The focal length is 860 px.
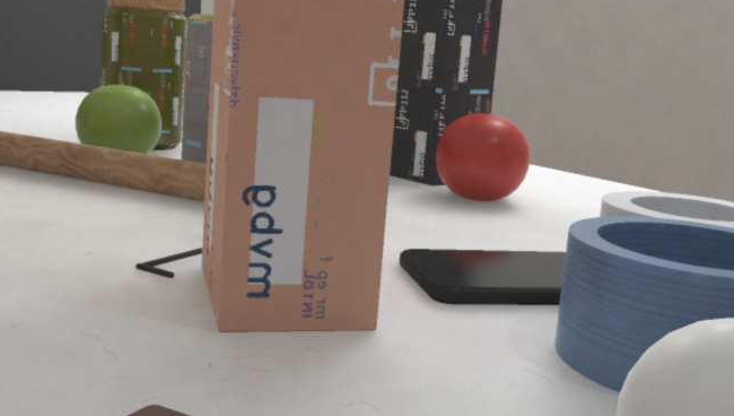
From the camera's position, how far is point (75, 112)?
1015 millimetres

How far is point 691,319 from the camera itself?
29.0cm

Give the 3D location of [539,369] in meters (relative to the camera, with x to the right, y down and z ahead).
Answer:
(0.064, 0.060, 0.323)

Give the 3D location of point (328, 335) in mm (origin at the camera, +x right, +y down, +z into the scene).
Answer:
(-15, 50, 341)

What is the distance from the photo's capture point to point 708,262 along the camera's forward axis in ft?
1.20

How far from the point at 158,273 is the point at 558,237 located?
0.865ft

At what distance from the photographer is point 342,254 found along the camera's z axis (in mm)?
339

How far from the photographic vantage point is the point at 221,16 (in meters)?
0.36

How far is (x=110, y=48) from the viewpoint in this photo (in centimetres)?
75.1

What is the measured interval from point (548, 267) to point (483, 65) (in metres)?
0.31

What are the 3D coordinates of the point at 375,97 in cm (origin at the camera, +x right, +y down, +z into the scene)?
(0.3, -4.2, 32.9)

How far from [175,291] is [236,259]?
64mm

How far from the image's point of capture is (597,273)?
31.1 cm

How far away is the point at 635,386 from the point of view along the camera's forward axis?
0.683 feet

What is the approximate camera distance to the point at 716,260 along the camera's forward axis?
365 mm
